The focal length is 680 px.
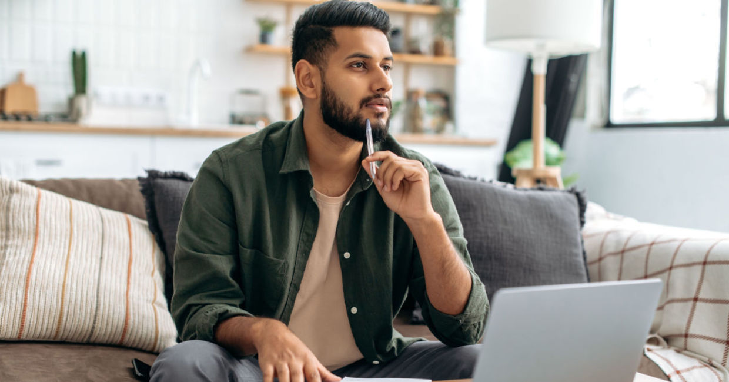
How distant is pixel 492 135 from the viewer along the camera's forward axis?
4840 mm

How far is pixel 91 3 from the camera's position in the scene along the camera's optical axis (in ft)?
13.5

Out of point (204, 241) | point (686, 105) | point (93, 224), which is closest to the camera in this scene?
point (204, 241)

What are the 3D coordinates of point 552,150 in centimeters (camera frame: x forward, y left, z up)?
(406, -113, 24)

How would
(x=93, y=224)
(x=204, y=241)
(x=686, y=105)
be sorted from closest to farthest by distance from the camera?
1. (x=204, y=241)
2. (x=93, y=224)
3. (x=686, y=105)

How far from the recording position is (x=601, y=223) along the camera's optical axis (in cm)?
229

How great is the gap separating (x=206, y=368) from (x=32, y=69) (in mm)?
3523

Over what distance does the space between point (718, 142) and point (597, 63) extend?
114 cm

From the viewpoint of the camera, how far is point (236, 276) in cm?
141

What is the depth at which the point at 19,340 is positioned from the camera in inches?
61.6

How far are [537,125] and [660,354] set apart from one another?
54.4 inches

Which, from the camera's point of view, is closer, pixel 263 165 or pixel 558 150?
pixel 263 165

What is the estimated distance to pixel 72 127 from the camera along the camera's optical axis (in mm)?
3469

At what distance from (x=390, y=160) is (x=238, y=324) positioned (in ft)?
1.32

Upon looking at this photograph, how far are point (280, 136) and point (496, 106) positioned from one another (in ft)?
11.6

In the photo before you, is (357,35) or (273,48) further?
(273,48)

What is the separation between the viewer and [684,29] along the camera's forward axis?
3861mm

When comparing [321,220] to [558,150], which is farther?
[558,150]

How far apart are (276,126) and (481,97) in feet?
11.3

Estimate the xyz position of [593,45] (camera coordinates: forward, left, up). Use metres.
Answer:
(2.78, -0.94, 0.60)

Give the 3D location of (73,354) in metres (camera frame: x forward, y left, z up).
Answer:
(1.54, 0.66, -0.37)

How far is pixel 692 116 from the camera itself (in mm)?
3777

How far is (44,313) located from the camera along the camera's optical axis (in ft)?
5.12
